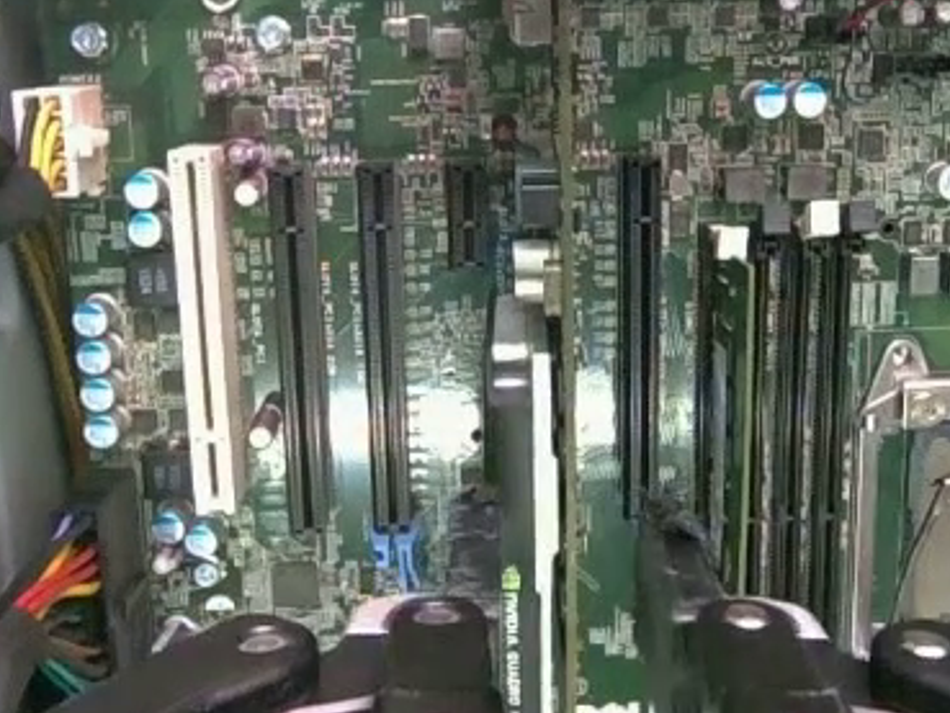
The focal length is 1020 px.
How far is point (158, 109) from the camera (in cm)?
23.4
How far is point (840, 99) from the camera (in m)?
0.243
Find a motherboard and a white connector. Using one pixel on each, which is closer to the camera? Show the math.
Motherboard: at (475, 274), depth ≈ 24.5 cm
White connector: at (73, 158), depth ≈ 21.3 cm
Compare the depths: 21.3 < 24.5
Closer to the camera: white connector
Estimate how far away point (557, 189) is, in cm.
18.1
